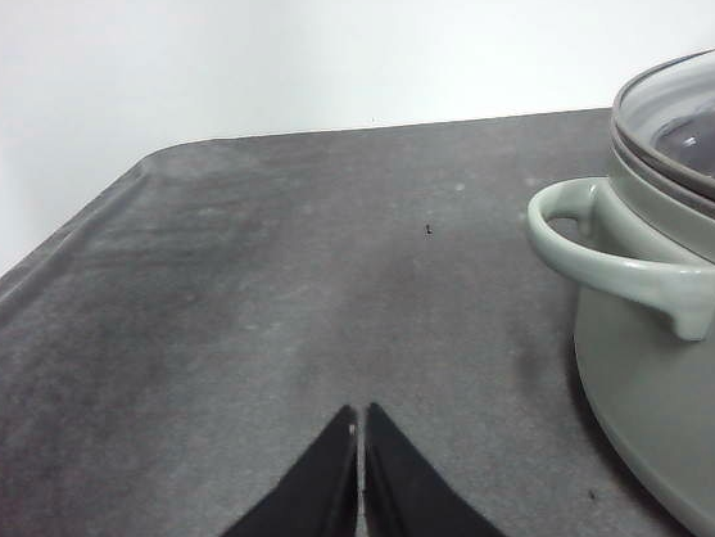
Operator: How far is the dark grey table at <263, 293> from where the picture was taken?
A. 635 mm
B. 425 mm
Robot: B.
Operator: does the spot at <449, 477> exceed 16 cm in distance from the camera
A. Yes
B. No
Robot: A.
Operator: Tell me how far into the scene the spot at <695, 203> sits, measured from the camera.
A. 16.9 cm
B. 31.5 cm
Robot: A.
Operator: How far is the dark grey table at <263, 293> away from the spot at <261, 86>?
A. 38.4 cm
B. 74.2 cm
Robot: A.
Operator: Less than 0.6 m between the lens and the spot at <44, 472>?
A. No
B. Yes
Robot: B.
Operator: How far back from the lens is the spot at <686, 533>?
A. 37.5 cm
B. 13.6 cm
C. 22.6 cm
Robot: C.
